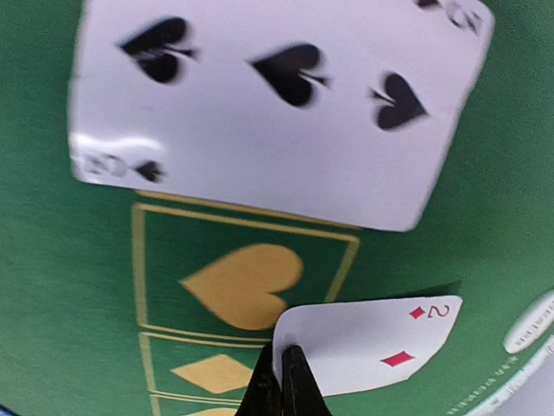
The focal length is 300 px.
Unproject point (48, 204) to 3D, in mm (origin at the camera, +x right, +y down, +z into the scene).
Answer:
(-57, -1, 58)

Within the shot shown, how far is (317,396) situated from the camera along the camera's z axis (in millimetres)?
62

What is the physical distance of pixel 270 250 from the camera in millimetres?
71

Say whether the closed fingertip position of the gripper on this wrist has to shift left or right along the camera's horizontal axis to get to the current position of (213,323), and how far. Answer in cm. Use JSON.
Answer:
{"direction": "left", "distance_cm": 2.0}

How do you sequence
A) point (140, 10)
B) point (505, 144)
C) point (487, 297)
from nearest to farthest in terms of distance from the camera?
1. point (140, 10)
2. point (505, 144)
3. point (487, 297)

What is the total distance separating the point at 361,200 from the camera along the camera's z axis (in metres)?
0.067

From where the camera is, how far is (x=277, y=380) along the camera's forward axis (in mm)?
77

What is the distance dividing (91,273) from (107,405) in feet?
0.295

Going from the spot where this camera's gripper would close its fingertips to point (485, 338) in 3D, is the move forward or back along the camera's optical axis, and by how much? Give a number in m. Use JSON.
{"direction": "forward", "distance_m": 0.019}

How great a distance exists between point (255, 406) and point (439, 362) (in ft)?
0.335

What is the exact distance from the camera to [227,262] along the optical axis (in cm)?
7.1

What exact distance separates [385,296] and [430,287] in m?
0.017

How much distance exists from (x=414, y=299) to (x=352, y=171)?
0.052 meters

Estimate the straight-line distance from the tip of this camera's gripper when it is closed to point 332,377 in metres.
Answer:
0.024

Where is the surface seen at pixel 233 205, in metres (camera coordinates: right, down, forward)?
(-0.010, 0.000, 0.064)

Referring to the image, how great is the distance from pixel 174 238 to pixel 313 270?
0.118 feet

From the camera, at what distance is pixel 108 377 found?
0.091m

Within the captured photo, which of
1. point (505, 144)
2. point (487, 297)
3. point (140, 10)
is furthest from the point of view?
point (487, 297)

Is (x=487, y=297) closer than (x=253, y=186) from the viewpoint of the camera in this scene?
No

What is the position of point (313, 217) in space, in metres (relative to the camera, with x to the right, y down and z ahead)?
(0.008, 0.002, 0.068)

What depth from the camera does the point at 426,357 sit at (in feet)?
0.341

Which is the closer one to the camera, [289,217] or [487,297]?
[289,217]

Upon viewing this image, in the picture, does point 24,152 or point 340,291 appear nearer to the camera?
point 24,152

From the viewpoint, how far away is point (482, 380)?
145 mm

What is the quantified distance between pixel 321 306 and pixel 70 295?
76 mm

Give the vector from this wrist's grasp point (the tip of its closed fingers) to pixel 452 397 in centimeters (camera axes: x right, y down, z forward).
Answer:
(11.6, 7.6, 5.2)

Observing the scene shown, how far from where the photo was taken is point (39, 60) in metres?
0.043
